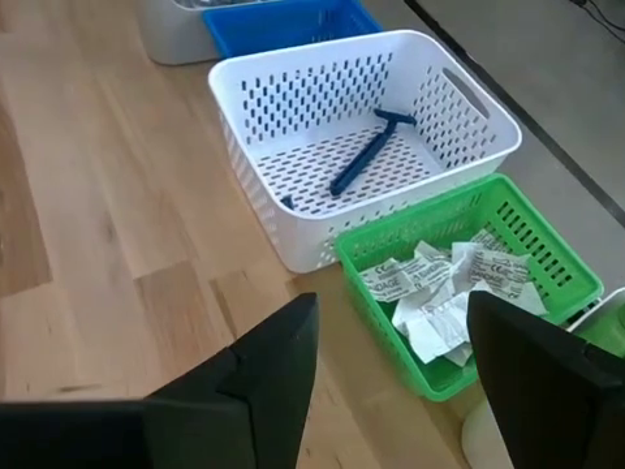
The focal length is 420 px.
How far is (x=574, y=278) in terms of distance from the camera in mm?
276

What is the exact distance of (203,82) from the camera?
415 millimetres

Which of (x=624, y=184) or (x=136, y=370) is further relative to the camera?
(x=624, y=184)

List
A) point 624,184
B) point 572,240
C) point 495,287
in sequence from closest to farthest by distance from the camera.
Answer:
point 495,287 < point 572,240 < point 624,184

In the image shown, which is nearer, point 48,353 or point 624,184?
point 48,353

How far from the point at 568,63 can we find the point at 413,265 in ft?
8.117

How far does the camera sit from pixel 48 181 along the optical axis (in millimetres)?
336

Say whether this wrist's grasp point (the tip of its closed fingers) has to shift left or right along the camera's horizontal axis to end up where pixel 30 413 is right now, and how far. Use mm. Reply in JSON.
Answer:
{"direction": "left", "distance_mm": 46}

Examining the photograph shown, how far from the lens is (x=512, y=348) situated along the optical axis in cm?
7.8

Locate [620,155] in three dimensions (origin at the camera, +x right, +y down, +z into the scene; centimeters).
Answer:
(141.8, -36.4, 178.2)

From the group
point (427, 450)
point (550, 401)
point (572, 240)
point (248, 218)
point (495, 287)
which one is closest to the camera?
point (550, 401)

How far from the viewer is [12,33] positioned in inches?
16.62

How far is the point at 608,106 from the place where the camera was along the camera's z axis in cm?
197.8

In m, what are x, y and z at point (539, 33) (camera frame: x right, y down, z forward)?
(1.308, -1.162, 2.278)

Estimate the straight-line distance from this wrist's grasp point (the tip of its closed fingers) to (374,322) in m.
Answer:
0.160

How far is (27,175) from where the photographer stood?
33.8 centimetres

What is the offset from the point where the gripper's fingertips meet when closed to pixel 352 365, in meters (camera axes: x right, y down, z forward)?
(0.004, 0.069, 0.171)

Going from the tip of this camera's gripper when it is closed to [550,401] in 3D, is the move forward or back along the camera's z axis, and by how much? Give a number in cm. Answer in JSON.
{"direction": "back", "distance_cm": 4.2}

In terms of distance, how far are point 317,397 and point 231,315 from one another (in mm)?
79

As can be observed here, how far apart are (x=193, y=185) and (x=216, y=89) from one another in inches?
3.40

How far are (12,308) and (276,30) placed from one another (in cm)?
32.2

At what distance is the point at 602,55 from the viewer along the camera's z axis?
2229 mm

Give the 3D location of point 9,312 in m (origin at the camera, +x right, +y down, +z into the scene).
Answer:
(-0.186, 0.048, 0.280)

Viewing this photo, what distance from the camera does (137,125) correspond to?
0.376m

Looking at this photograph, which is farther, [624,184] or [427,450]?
[624,184]

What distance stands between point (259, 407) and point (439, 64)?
13.80 inches

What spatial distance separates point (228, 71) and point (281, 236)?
12.5cm
